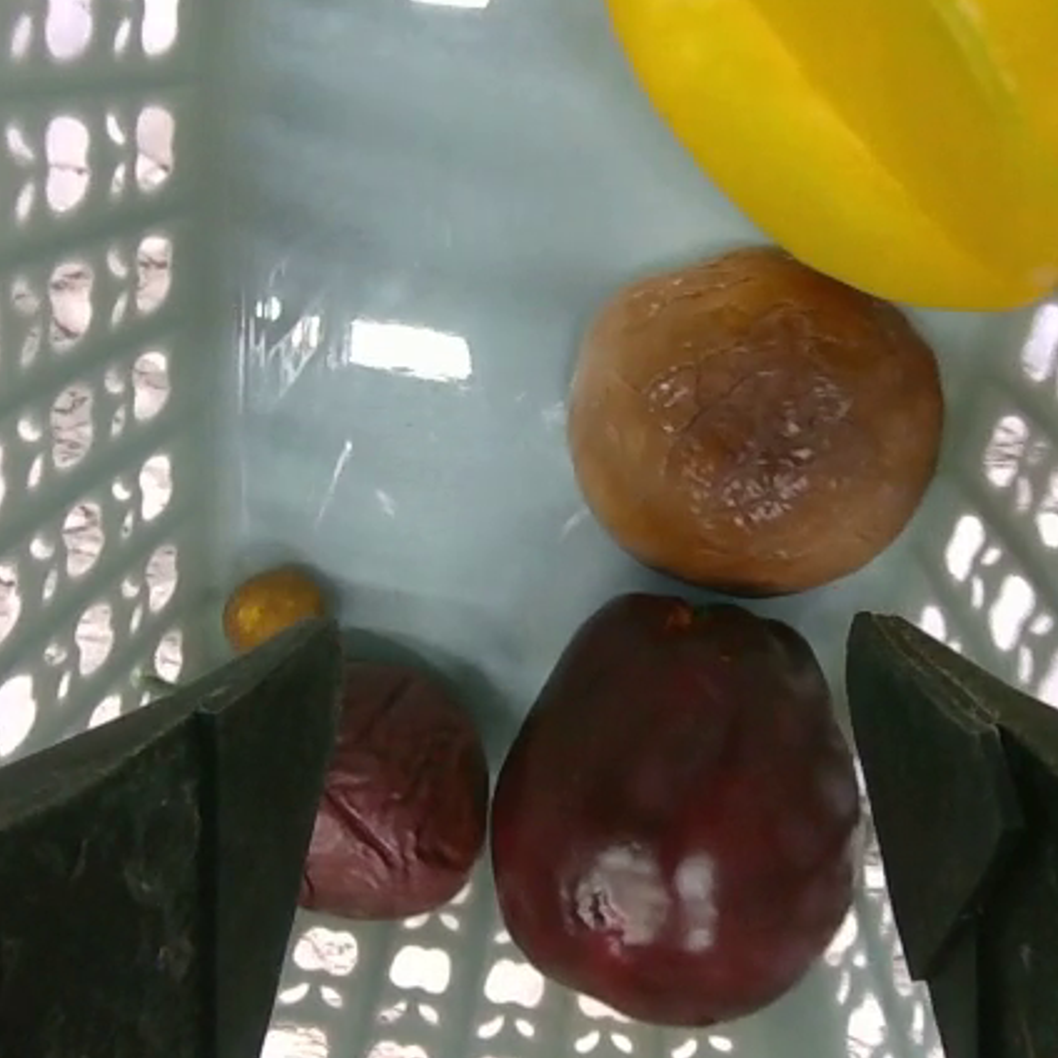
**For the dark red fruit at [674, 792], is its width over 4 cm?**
Yes.

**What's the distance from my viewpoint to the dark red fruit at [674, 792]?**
17.6 cm.

